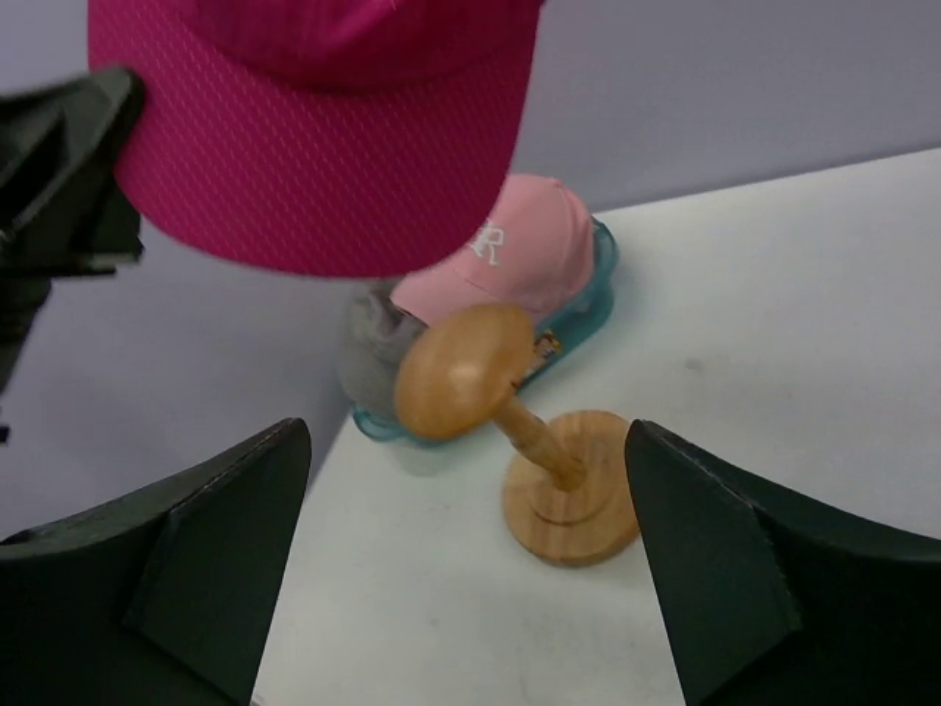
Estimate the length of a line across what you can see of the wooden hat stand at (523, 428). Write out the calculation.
True size ≈ 25.2 cm
Opposite edges: (426, 330), (633, 539)
Apparent size = √((633 − 426)² + (539 − 330)²) = 294 px
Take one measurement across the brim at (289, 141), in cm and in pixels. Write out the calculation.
True size ≈ 14.7 cm
Opposite edges: (136, 131), (510, 156)
Apparent size = √((510 − 136)² + (156 − 131)²) = 375 px
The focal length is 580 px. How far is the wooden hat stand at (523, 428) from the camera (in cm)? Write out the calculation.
Depth = focal length × true size ÷ apparent size = 580 × 25.2 ÷ 294 = 49.7 cm
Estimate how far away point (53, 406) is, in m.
0.610
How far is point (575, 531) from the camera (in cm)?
51.3
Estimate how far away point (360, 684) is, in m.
0.568
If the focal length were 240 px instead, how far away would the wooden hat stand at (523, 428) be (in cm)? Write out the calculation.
Depth = focal length × true size ÷ apparent size = 240 × 25.2 ÷ 294 = 20.6 cm
